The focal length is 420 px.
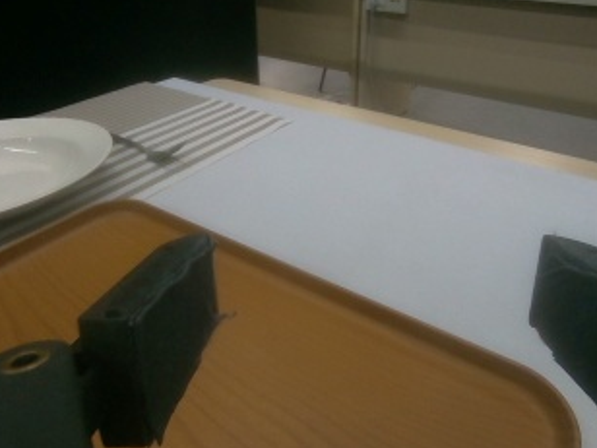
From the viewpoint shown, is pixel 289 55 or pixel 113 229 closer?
pixel 113 229

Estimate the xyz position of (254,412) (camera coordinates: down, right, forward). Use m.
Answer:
(0.099, -0.022, 0.222)

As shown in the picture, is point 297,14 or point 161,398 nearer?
point 161,398

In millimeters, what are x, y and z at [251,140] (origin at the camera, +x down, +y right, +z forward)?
(-100, -55, 511)

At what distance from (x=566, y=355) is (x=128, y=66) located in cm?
97.8

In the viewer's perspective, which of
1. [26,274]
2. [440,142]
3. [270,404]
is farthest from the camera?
[440,142]

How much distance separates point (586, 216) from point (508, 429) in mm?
245

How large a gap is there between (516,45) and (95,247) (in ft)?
5.026

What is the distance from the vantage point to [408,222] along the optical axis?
362mm

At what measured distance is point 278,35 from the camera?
1869mm

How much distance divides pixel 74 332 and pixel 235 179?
212 mm

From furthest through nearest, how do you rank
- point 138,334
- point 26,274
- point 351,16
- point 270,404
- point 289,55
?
point 289,55 > point 351,16 > point 26,274 > point 270,404 > point 138,334

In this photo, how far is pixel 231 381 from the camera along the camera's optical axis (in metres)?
0.238

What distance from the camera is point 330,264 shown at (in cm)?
32.1

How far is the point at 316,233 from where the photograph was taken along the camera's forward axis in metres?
0.355

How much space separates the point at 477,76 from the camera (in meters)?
1.517

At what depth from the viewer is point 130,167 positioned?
0.460 m

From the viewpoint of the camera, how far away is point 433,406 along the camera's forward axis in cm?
21.8

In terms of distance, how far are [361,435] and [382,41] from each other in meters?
1.676

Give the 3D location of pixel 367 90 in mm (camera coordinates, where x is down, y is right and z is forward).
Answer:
(-572, 296, 1784)

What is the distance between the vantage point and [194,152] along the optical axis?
48.8cm

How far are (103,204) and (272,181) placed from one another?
0.152m
